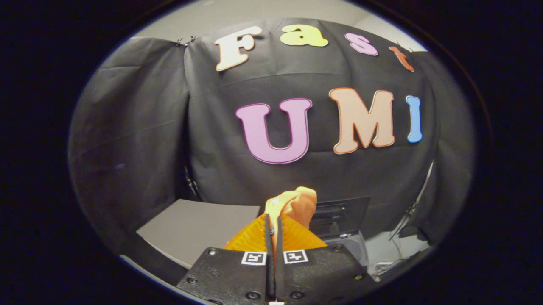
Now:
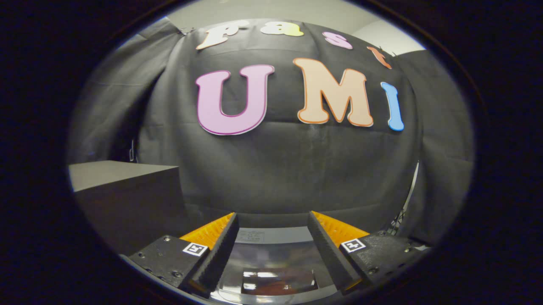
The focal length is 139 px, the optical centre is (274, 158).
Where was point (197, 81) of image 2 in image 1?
[237, 114]
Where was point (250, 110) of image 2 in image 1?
[295, 144]
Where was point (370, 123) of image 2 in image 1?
[392, 142]
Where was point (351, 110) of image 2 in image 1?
[377, 135]
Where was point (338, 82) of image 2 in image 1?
[368, 110]
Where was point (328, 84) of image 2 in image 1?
[360, 114]
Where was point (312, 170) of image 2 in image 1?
[343, 184]
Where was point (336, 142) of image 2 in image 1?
[362, 163]
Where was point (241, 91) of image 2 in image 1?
[283, 124]
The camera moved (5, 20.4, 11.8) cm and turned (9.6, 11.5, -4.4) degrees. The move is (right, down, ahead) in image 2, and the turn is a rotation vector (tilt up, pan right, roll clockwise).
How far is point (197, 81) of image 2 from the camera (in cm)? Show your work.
In image 1: (237, 114)
Lens distortion: too large to triangulate
Depth ~ 39.4 cm
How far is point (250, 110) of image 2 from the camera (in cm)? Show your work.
In image 1: (295, 144)
Lens distortion: too large to triangulate
Depth ~ 40.8 cm
